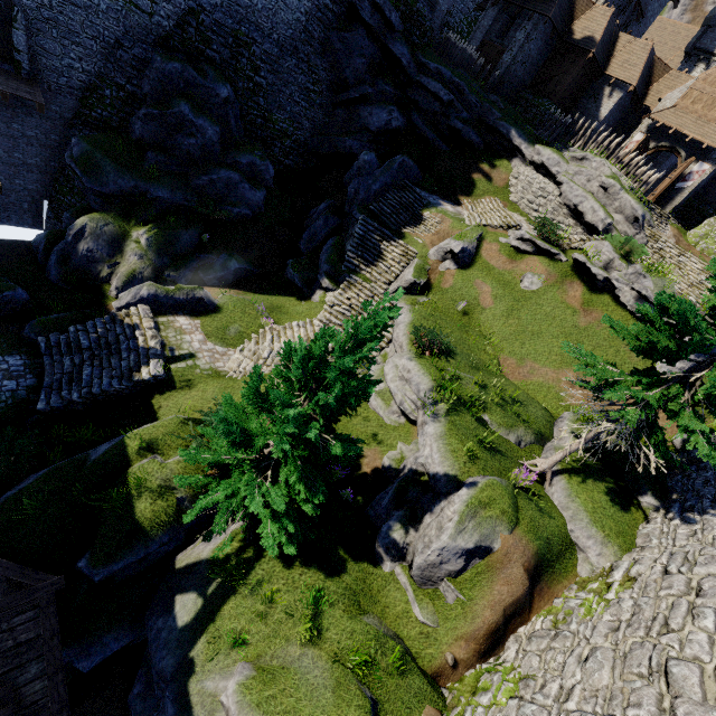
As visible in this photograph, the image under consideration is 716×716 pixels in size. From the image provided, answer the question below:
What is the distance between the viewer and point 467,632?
849 cm

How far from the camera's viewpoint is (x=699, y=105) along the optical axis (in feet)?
84.3

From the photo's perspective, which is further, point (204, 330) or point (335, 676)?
point (204, 330)

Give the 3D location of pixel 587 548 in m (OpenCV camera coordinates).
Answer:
(6.18, 5.13, 9.62)

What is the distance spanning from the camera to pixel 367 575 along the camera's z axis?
9.62m

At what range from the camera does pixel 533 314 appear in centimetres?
1880

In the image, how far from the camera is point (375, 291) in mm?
19562

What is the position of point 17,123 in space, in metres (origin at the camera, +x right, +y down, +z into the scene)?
(-17.63, -12.13, 18.53)

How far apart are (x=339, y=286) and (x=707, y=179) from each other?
28.9m

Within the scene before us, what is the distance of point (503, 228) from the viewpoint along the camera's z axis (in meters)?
22.5

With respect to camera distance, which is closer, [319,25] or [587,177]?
[319,25]

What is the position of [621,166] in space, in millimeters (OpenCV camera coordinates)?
(18571, -13524, 25234)

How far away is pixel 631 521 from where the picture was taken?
10.4m

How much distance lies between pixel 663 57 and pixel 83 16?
5938cm

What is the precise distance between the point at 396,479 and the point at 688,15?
321 ft

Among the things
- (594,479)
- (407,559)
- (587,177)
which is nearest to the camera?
(407,559)

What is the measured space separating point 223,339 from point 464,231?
15.3 metres

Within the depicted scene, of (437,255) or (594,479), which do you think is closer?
(594,479)

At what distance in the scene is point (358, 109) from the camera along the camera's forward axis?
83.5 feet

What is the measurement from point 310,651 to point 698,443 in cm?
975

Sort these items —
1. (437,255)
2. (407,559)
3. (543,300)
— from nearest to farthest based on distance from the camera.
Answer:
(407,559), (543,300), (437,255)

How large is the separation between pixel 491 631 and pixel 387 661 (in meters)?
2.55

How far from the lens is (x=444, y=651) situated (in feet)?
27.7
